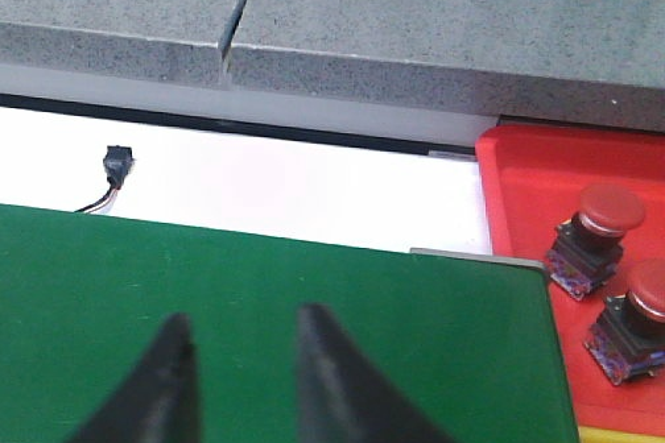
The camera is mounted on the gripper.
the red button at (610, 206) left/right of gripper: right
jaw tips to the red button at (610, 206) forward along the gripper's axis: 270 mm
